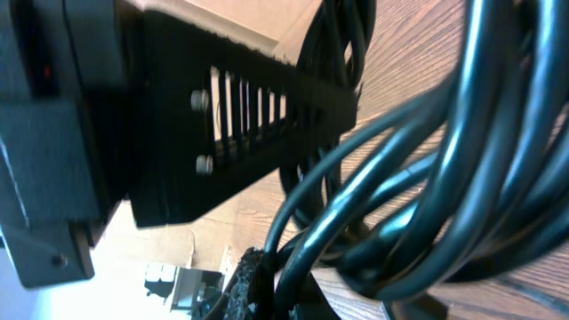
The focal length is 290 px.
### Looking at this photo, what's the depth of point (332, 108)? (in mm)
112 millimeters.

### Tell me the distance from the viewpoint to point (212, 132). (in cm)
9.1 centimeters.

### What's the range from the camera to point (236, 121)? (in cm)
9.7 centimeters.

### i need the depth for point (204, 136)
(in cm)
8.9 centimeters.

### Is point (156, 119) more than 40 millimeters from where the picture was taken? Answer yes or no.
Yes.

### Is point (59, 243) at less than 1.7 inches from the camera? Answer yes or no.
No.

